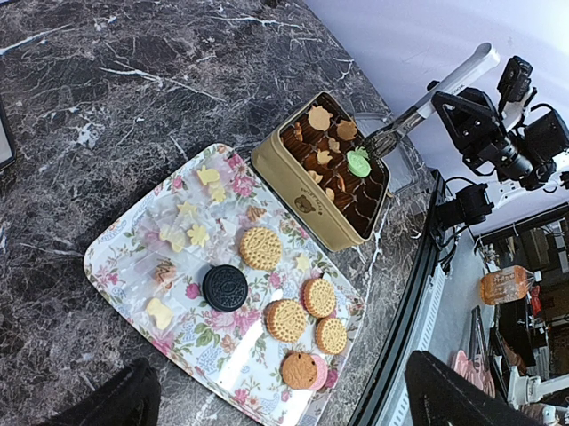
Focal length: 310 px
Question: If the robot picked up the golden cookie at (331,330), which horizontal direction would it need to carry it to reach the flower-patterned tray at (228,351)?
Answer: Left

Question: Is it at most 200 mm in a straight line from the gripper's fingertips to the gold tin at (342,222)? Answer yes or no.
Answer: No

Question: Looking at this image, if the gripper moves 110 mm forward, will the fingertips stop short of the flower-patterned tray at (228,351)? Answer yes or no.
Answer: Yes

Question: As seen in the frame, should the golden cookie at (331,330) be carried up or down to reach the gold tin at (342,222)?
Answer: Up

